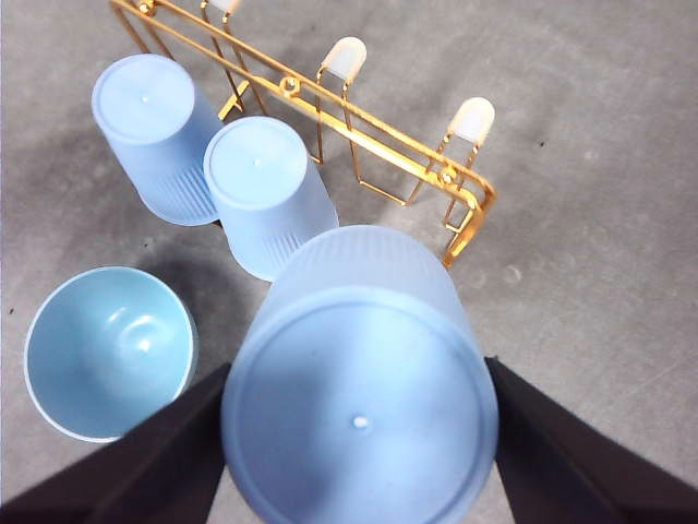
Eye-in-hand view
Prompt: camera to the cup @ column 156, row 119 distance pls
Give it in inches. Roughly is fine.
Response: 11 inches

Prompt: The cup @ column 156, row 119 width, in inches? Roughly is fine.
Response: 3 inches

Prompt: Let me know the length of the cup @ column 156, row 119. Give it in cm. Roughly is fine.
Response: 12 centimetres

